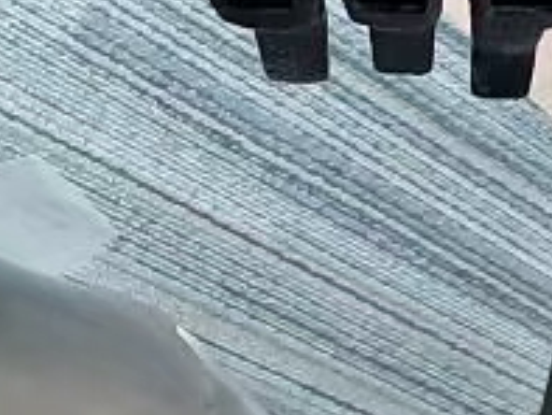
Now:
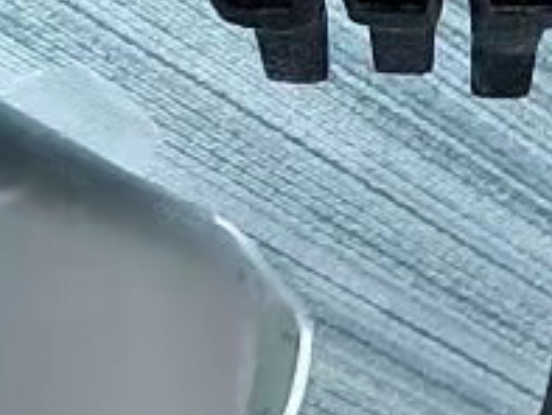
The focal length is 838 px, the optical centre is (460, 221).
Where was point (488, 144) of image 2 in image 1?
[404, 206]
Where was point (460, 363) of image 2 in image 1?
out of view
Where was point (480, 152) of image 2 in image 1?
[396, 215]
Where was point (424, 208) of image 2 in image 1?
[343, 276]
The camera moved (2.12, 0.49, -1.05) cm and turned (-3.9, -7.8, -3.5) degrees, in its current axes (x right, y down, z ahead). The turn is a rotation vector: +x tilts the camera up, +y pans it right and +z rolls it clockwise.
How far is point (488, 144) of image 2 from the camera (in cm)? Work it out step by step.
Match in image 1: (404, 206)
Lens distortion: small
With the camera's turn undone = (404, 206) rotated by (3.9, 7.8, 3.5) degrees = (521, 149)
Disparity in x = 521 - 488 = 33 px
Pixels from centre = 521 - 460 = 61 px
Depth = (focal length * move right - pixels from centre * move ahead) / disparity = (838 * 2.12 - 61 * (-1.05)) / 33 = (1776.56 - (-64.05)) / 33 = 1840.61 / 33 = 55.8 cm
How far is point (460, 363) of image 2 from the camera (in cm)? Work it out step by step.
Match in image 1: out of view, so can't triangulate
Depth by eye: about 55.2 cm
